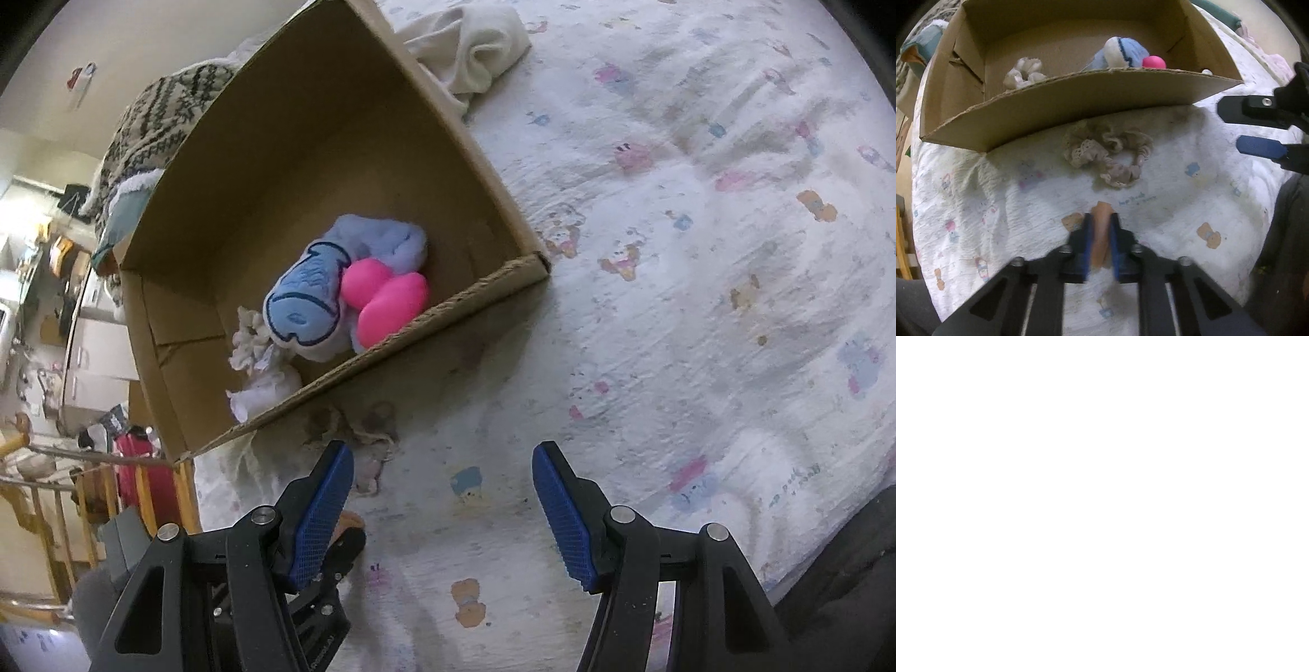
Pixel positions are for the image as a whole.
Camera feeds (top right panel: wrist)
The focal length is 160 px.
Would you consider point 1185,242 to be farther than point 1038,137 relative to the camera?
No

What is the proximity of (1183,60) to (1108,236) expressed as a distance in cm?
24.6

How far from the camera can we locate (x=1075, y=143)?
13.2 cm

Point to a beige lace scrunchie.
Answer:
(1107, 153)

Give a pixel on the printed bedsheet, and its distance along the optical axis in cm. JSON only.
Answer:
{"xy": [998, 206], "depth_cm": 11.7}

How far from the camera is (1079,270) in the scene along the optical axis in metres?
0.066

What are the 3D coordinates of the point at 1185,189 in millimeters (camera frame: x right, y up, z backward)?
(80, -13, -134)

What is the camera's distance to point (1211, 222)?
0.120 metres

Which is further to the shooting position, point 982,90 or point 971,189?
point 982,90

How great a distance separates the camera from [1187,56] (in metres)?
0.150

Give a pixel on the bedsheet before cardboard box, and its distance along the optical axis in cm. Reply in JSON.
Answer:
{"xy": [1076, 103], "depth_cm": 10.1}

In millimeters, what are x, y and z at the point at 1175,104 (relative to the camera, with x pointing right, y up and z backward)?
(91, 86, -163)

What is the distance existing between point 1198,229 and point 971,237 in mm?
215

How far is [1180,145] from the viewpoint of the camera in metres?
0.147

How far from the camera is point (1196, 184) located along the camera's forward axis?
0.136 metres

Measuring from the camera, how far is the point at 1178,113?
16.1 cm

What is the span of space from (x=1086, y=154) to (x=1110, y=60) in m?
0.082

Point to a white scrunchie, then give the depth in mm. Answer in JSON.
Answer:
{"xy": [1024, 72], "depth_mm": 134}

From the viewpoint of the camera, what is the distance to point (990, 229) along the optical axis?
4.39 inches

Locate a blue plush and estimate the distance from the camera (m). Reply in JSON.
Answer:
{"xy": [1123, 56], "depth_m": 0.100}

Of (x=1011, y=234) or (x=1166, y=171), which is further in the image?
(x=1166, y=171)

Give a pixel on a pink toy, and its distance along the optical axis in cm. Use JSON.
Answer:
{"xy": [1153, 62], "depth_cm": 12.2}
